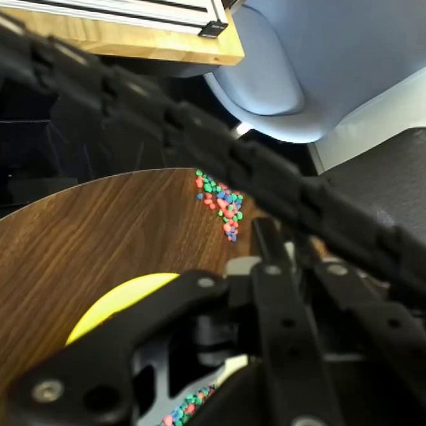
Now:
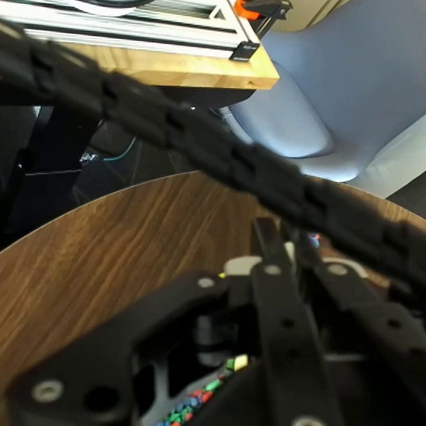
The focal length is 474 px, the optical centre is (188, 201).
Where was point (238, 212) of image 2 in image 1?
[171, 209]
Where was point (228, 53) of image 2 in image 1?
[197, 30]
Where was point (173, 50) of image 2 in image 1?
[144, 24]
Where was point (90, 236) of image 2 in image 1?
[40, 228]
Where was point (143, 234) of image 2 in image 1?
[85, 228]
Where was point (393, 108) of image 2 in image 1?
[365, 76]
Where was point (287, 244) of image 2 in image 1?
on the gripper
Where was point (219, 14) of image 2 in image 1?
out of view
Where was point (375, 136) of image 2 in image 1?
[344, 100]
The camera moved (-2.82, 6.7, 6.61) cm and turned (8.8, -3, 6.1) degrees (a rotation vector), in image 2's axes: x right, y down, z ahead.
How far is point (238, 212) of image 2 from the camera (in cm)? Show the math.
In image 1: (171, 209)
Lens distortion: small
Corrected for the turn = (171, 209) rotated by (-8.8, 3, -6.1) degrees = (201, 283)
Shift in y = 283 − 212 = 71 px
Pixels from centre = 283 − 201 = 82 px
Depth = (focal length × move down − pixels from centre × move ahead) ÷ shift = (474 × 6.7 − 82 × 6.61) ÷ 71 = (3175.8 − 542.02) ÷ 71 = 2633.78 ÷ 71 = 37.1 cm
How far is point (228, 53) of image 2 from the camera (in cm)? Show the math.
In image 1: (197, 30)
Lens distortion: small
Corrected for the turn = (197, 30) rotated by (-8.8, 3, -6.1) degrees = (207, 107)
Shift in y = 107 − 53 = 54 px
Pixels from centre = 107 − 201 = -94 px
Depth = (focal length × move down − pixels from centre × move ahead) ÷ shift = (474 × 6.7 − (-94) × 6.61) ÷ 54 = (3175.8 − (-621.34)) ÷ 54 = 3797.14 ÷ 54 = 70.3 cm
